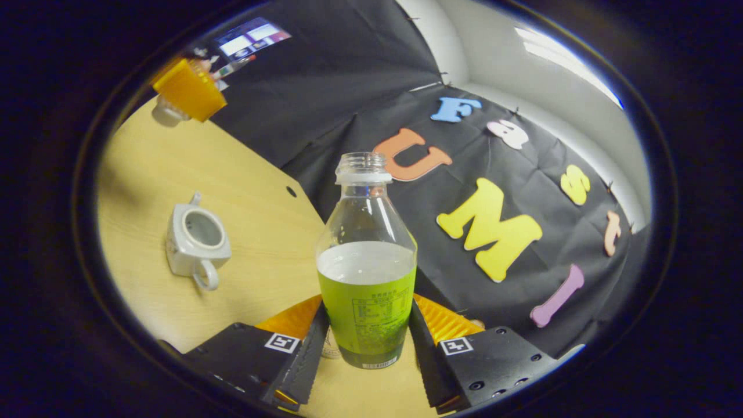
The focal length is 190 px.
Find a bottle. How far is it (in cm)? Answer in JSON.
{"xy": [367, 247], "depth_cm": 9.1}
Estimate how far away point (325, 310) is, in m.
0.109
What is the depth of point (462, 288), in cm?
51.2
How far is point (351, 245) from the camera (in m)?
0.092
